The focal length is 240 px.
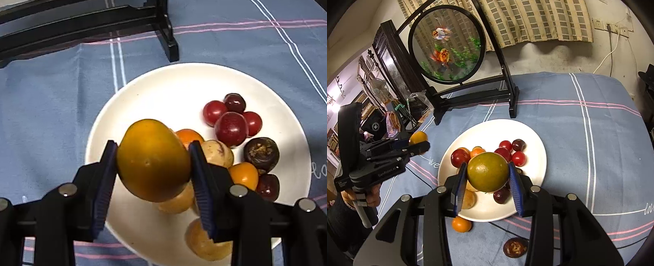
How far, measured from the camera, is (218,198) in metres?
0.083

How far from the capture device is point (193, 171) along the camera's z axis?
4.34 inches

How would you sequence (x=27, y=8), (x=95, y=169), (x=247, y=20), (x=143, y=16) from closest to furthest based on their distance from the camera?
1. (x=95, y=169)
2. (x=27, y=8)
3. (x=143, y=16)
4. (x=247, y=20)

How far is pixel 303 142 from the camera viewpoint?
251 mm

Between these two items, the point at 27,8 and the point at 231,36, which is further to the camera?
the point at 231,36

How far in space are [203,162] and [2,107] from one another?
1.083 feet

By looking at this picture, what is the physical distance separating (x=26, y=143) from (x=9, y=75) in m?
0.146

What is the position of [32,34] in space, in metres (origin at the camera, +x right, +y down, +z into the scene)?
(-0.212, -0.152, 0.311)

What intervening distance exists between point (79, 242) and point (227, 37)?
1.229 feet

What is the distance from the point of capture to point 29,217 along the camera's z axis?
0.236 ft

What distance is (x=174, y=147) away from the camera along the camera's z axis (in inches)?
4.33

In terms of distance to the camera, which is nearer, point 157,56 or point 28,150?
point 28,150

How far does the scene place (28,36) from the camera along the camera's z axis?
310 mm

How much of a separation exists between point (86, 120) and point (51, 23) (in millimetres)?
172

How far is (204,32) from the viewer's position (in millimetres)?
378

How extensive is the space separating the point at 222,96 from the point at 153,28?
0.187 metres

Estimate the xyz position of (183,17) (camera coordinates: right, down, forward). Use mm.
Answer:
(39, -211, 397)

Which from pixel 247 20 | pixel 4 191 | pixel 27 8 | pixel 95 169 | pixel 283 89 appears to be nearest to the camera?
pixel 95 169

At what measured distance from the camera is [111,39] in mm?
376

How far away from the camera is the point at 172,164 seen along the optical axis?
106mm

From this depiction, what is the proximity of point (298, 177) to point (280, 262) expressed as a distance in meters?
0.102

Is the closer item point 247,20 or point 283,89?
point 283,89

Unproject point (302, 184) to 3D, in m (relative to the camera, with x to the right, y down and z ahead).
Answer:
(0.156, 0.066, 0.229)
